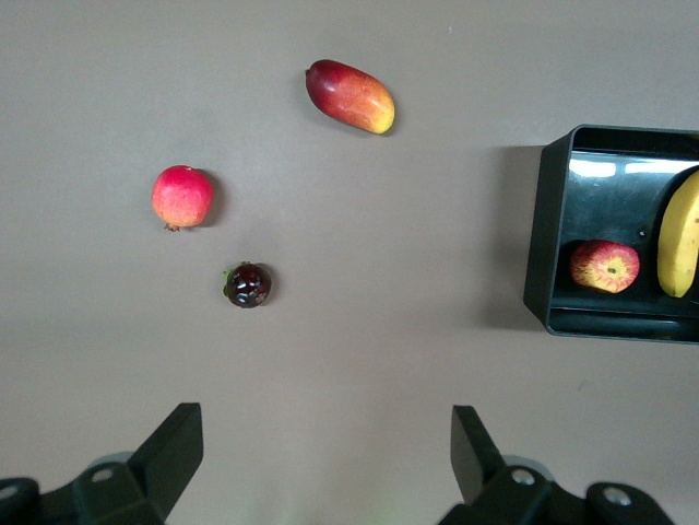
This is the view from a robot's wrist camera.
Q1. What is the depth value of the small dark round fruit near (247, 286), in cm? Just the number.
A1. 55.7

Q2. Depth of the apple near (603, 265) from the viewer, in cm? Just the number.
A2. 52.2

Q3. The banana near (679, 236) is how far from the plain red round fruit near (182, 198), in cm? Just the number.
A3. 63.6

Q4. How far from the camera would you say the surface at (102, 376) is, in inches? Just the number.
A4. 25.3

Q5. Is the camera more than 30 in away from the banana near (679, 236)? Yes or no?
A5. No.

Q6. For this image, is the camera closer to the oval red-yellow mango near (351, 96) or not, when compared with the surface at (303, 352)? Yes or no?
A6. Yes.

